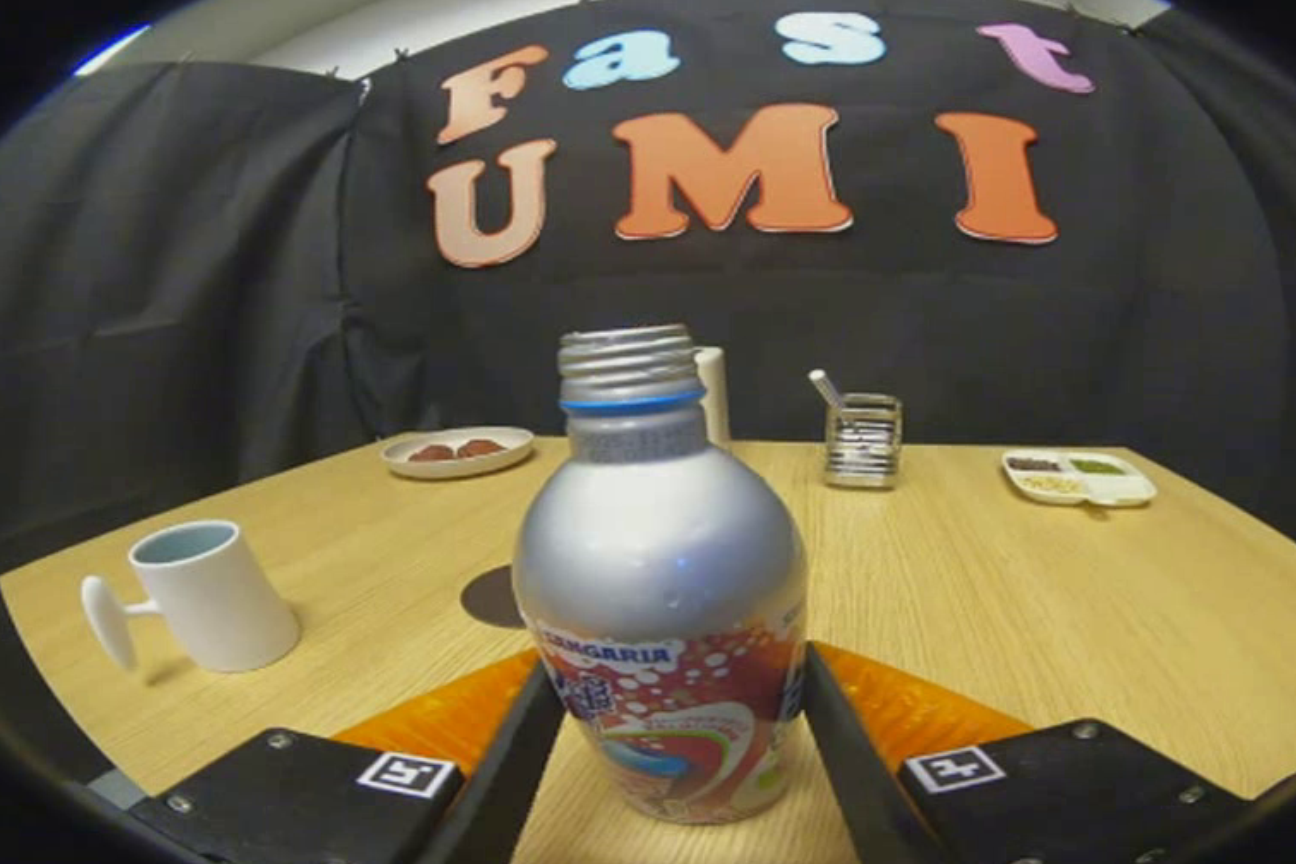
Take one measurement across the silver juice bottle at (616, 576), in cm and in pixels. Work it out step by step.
Actual size: about 6.1 cm
Endpoints: (513, 576), (806, 576)
Apparent size = 806 - 513 = 293 px
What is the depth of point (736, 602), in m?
0.103
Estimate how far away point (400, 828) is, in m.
0.059
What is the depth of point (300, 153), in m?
0.790
